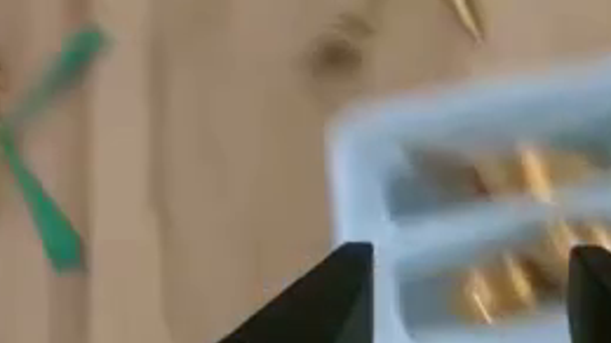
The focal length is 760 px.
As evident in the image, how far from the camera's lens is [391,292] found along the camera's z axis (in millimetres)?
391

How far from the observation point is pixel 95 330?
43.8 centimetres

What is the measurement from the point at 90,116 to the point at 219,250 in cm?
12.9

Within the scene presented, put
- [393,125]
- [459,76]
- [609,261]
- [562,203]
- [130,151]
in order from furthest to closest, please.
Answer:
1. [130,151]
2. [459,76]
3. [393,125]
4. [562,203]
5. [609,261]

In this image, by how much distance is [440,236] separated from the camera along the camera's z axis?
38.3cm

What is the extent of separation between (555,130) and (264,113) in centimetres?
17.1

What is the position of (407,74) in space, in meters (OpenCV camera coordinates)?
(0.061, -0.057, 0.440)

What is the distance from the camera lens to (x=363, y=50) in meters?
0.45

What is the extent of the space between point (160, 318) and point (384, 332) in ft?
0.42

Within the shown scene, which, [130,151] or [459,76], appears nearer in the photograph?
[459,76]

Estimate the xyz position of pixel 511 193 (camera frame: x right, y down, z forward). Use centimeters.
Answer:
(10.3, 1.1, 37.3)

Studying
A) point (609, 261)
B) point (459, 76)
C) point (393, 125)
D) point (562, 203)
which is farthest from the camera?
point (459, 76)

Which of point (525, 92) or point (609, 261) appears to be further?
point (525, 92)

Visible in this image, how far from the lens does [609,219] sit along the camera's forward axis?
35.9cm

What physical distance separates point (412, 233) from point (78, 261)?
0.20 metres

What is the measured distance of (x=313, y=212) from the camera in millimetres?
426

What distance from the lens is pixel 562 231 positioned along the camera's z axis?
1.167ft

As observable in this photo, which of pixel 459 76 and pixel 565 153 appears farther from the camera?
pixel 459 76

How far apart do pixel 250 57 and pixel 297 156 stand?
0.08m

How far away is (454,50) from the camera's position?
437 mm

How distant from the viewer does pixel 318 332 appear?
7.5 centimetres

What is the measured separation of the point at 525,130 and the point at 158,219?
213 millimetres

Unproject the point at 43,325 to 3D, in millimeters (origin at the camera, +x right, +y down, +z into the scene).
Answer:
(-144, 85, 449)
